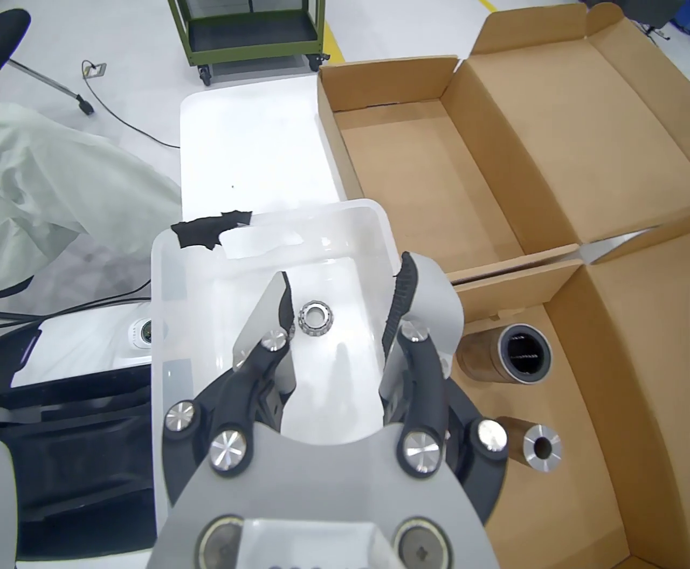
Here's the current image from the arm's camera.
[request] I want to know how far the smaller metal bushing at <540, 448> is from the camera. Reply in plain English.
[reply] 21.0cm.
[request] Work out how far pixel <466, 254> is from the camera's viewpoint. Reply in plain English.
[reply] Its depth is about 31.7cm.
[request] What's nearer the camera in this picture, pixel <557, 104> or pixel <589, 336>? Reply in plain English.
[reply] Should be pixel <589, 336>.
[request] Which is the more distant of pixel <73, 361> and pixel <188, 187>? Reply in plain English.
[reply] The more distant is pixel <73, 361>.
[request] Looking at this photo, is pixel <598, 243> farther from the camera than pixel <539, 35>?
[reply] No.
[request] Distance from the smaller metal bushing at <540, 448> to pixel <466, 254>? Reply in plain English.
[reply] Somewhere around 20.7cm.
